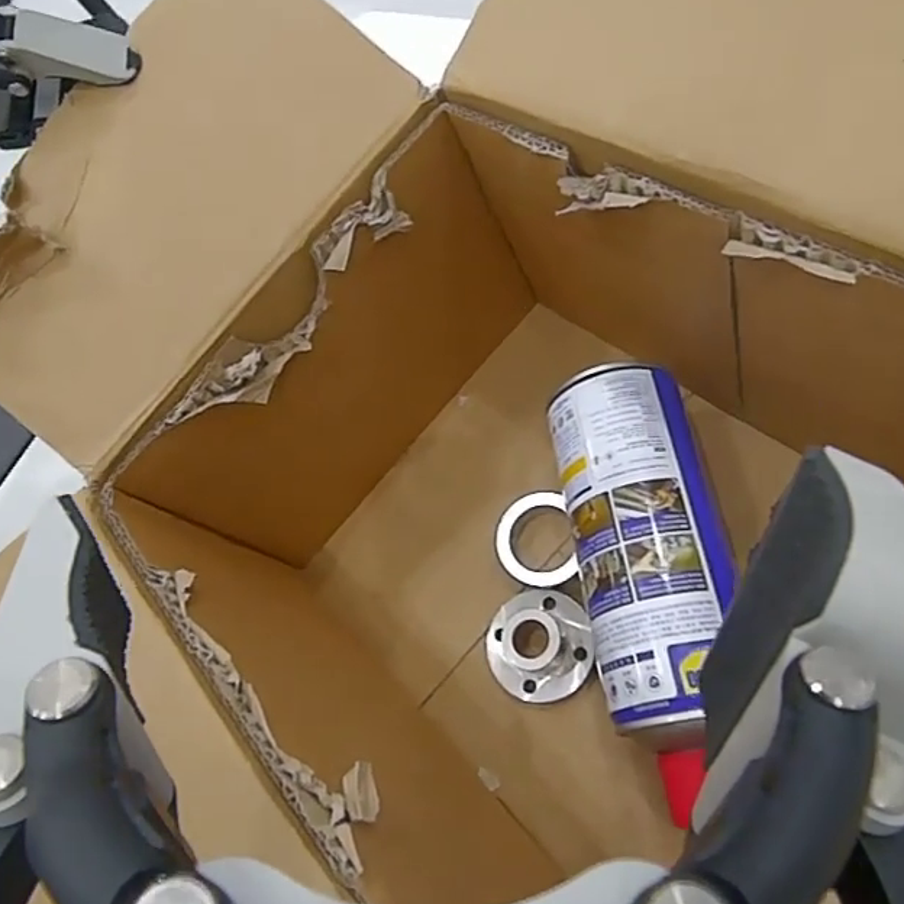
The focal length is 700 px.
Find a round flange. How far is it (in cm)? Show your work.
Location: (541, 645)
Opposite edges: (524, 593), (556, 700)
Size in the image = √((556 - 524)² + (700 - 593)²) = 112 px
Real size ≈ 5.2 cm
Depth = focal length · real size / size in the image = 700 · 5.2 / 112 = 32.5 cm
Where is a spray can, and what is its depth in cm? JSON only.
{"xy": [656, 565], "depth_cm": 28.3}
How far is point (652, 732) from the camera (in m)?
0.272
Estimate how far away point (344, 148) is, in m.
0.307
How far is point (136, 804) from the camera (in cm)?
7.2
